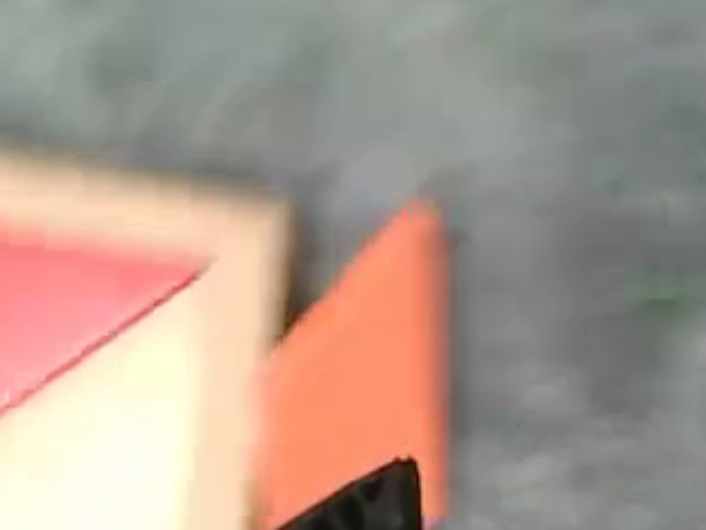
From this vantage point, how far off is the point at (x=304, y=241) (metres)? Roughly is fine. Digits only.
0.15
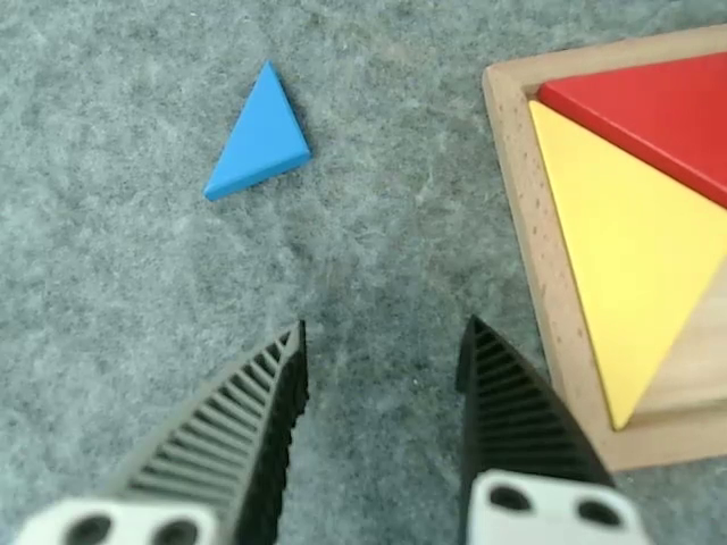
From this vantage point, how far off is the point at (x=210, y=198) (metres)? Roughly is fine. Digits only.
0.15
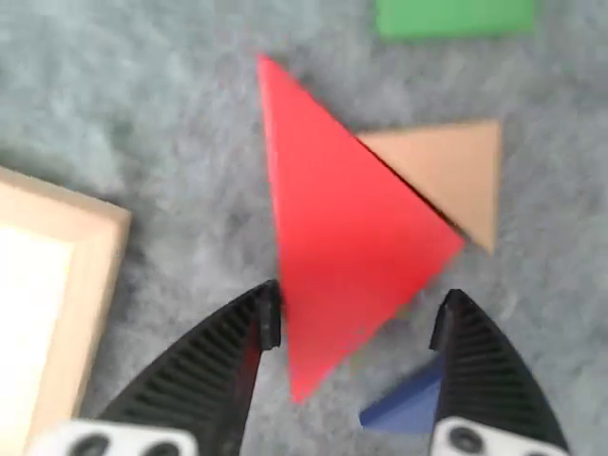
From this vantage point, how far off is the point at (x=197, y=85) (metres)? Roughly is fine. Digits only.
0.10
